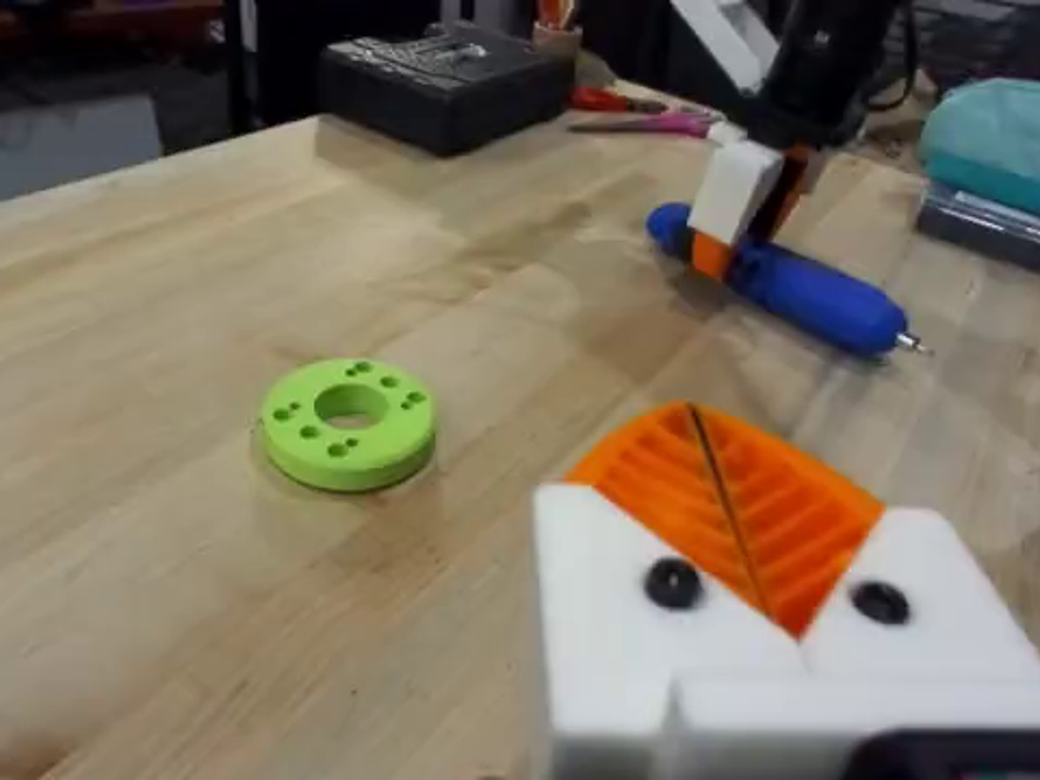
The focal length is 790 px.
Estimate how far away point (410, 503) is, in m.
0.385
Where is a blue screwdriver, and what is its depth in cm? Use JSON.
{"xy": [835, 306], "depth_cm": 52.6}
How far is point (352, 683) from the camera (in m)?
0.306
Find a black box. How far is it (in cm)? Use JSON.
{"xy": [458, 87], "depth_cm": 70.6}
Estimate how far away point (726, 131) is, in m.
0.520
